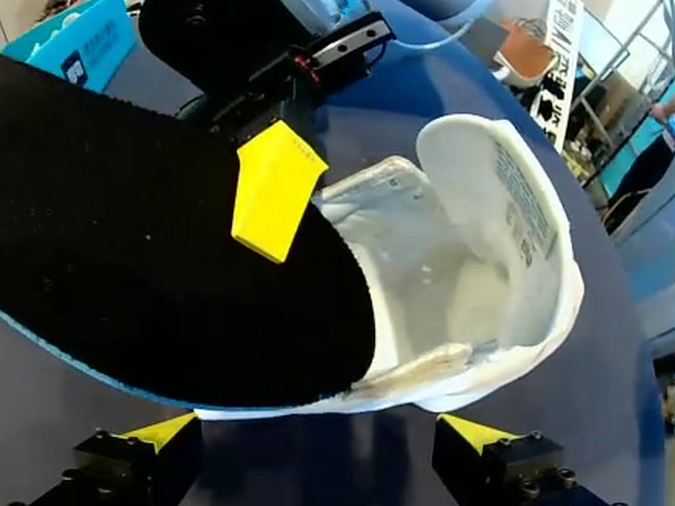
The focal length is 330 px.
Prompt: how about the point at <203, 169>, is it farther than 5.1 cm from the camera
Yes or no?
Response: yes

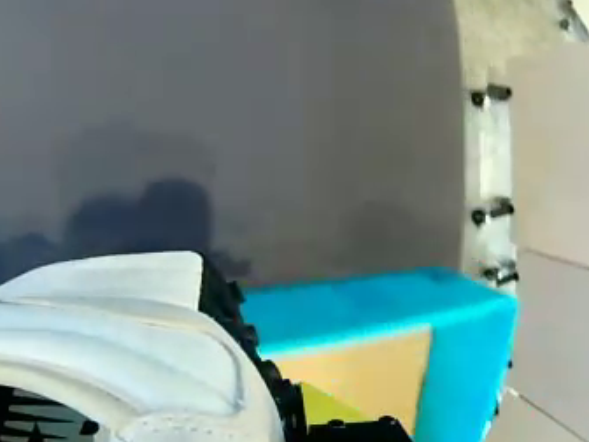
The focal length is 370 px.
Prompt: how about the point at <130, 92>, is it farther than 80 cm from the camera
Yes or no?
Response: no

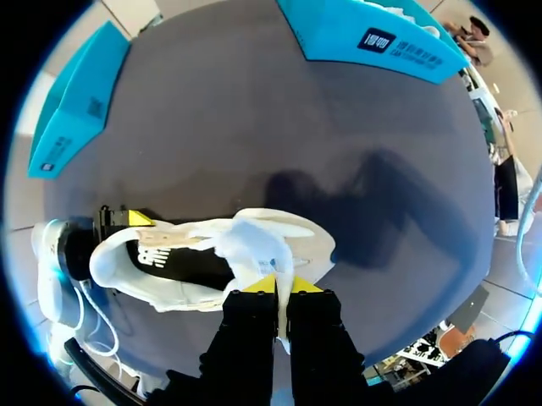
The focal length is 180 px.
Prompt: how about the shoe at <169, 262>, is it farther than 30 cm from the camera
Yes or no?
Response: no

